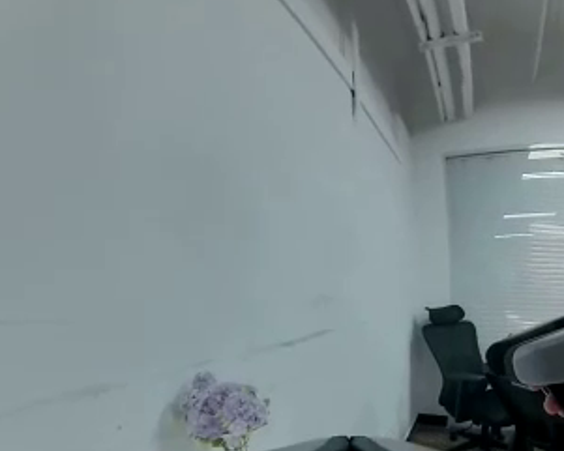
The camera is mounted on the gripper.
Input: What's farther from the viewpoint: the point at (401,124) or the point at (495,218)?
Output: the point at (401,124)
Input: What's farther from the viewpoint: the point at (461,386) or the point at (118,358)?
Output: the point at (461,386)
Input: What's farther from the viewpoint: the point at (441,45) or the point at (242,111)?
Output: the point at (441,45)
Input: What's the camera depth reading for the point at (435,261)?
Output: 1.96 meters
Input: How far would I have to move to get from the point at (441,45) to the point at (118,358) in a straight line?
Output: 1.97 meters
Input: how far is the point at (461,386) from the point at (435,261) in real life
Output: 1.04 meters
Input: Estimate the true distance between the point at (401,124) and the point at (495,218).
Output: 1.03 meters
